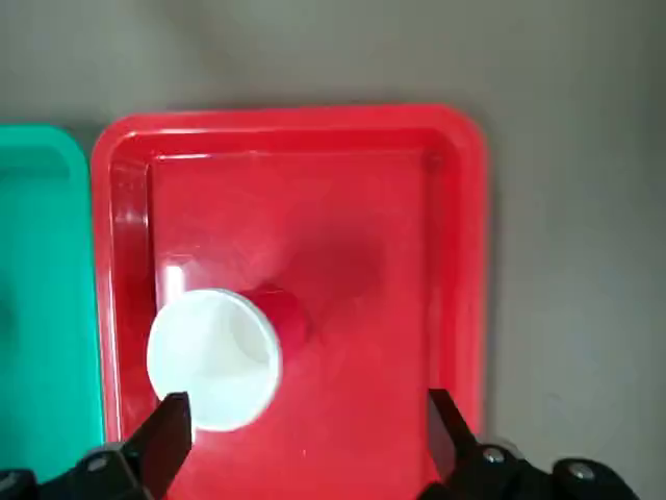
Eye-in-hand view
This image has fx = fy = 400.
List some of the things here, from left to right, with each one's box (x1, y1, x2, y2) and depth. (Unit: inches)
- green plastic tray: [0, 126, 103, 480]; 13.0 in
- red plastic tray: [92, 105, 486, 500]; 11.5 in
- white cup: [147, 289, 282, 431]; 7.8 in

